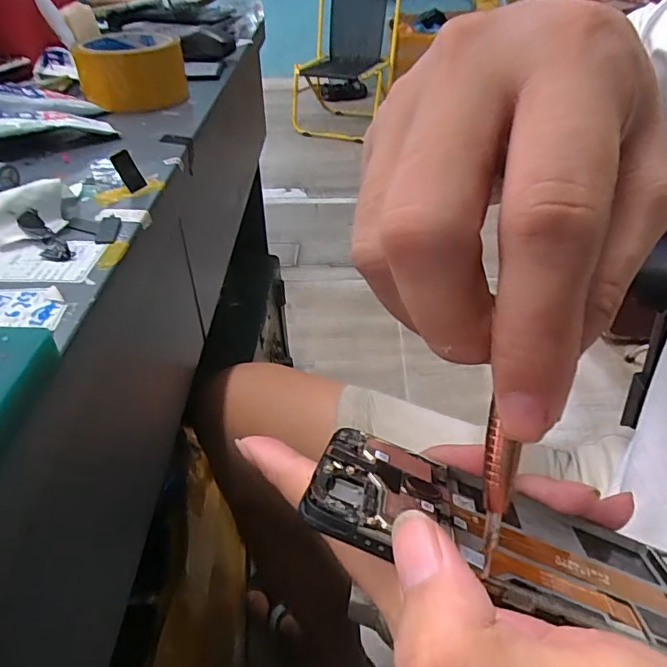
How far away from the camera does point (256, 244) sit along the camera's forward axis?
1034mm

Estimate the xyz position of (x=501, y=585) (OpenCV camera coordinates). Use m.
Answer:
(0.046, 0.069, 0.141)

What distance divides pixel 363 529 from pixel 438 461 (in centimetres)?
7.1

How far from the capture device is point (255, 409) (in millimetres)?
461

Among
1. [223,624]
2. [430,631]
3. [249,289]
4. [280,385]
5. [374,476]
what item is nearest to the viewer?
[430,631]

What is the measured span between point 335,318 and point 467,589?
4.433 feet

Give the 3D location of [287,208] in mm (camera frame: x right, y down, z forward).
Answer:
(-176, -481, 1984)

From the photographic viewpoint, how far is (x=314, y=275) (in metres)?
1.600

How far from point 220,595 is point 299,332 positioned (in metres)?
0.736

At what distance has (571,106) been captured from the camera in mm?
110

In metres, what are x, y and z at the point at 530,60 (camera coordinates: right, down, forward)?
(0.046, -0.064, 0.120)

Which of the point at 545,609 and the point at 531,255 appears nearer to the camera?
the point at 531,255

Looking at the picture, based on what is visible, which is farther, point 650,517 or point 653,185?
point 650,517

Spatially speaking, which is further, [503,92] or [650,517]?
[650,517]

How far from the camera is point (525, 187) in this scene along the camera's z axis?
0.108 m

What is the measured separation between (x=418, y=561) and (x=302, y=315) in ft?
4.421

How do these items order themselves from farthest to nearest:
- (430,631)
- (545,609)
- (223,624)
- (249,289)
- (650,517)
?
(249,289) → (223,624) → (650,517) → (545,609) → (430,631)

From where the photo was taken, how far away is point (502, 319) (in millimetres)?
116

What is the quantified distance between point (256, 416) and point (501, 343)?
14.19 inches

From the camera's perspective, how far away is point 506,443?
0.129m

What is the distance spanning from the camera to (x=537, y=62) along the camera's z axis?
0.119 m

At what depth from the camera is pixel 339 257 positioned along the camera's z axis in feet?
5.507

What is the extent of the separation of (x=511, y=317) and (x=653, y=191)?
0.064m
